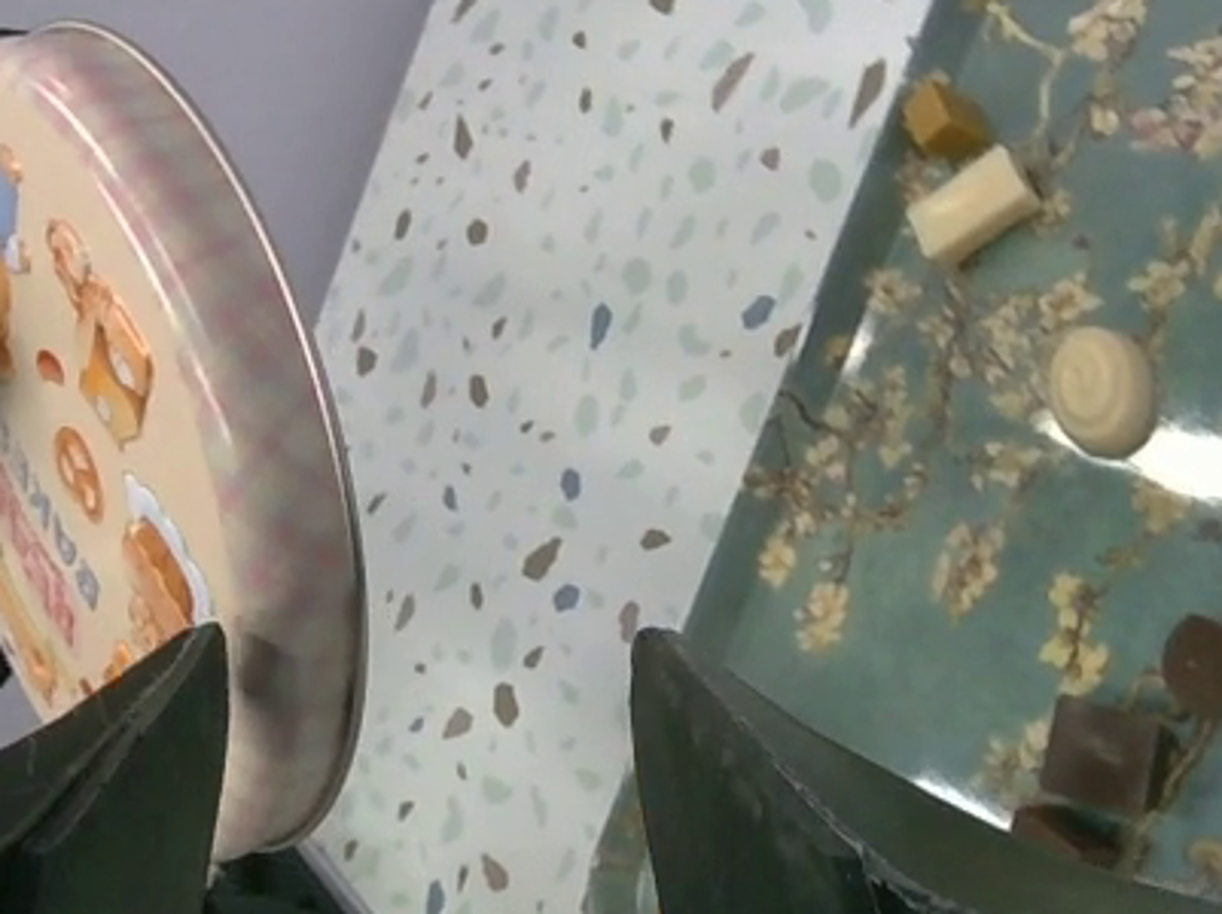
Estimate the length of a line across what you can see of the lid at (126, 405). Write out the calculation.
Physical size ≈ 11.9 cm
Endpoints: (33, 33), (239, 855)
Size in pixels = √((239 - 33)² + (855 - 33)²) = 847 px
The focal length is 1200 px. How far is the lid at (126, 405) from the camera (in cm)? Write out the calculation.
Distance from the camera = focal length × physical size / size in pixels = 1200 × 11.9 / 847 = 16.9 cm
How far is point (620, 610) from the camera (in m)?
0.496
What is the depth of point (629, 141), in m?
0.554
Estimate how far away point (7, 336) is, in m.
0.186
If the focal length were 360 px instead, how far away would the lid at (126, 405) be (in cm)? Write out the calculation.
Distance from the camera = focal length × physical size / size in pixels = 360 × 11.9 / 847 = 5.1 cm
